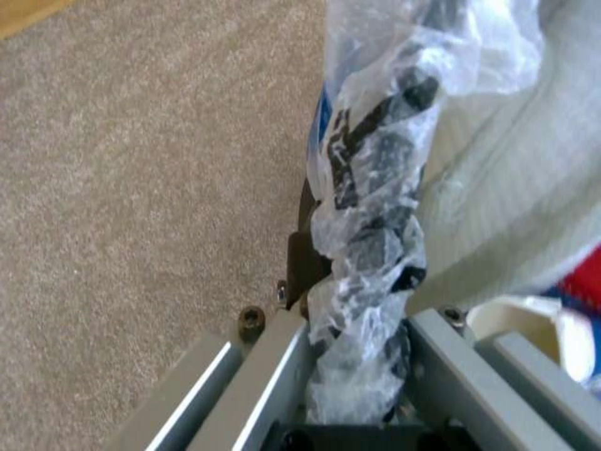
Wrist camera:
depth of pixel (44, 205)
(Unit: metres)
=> About 0.370 m
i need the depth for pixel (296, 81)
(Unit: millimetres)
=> About 436 mm
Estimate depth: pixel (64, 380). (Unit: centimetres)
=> About 34.6 cm
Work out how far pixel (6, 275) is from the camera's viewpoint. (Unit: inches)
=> About 13.9 in
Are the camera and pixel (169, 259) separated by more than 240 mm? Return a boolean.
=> True
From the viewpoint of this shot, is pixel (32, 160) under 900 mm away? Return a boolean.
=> True
